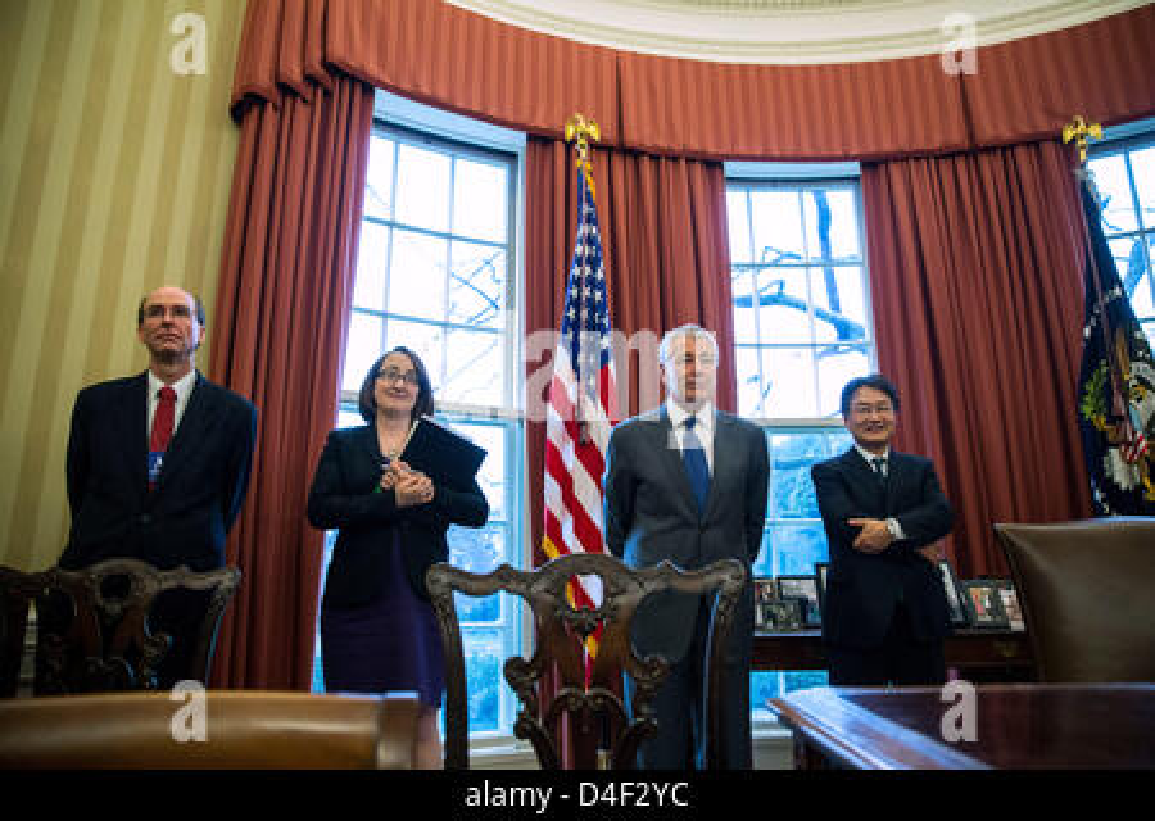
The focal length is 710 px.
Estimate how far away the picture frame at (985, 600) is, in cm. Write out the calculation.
Edges: (985, 579), (985, 627)
True size ≈ 18.3 cm
Size in the image = 627 − 579 = 48 px
Distance from the camera = focal length × true size / size in the image = 710 × 18.3 / 48 = 270.7 cm
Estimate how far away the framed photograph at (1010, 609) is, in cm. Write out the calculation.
Edges: (1004, 581), (1018, 631)
True size ≈ 20.1 cm
Size in the image = √((1018 − 1004)² + (631 − 581)²) = 52 px
Distance from the camera = focal length × true size / size in the image = 710 × 20.1 / 52 = 274.4 cm
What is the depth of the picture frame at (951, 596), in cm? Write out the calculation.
Edges: (946, 560), (961, 626)
True size ≈ 25.4 cm
Size in the image = √((961 − 946)² + (626 − 560)²) = 68 px
Distance from the camera = focal length × true size / size in the image = 710 × 25.4 / 68 = 265.2 cm
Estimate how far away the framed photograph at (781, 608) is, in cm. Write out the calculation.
Edges: (777, 579), (777, 631)
True size ≈ 20.9 cm
Size in the image = 631 − 579 = 52 px
Distance from the camera = focal length × true size / size in the image = 710 × 20.9 / 52 = 285.4 cm
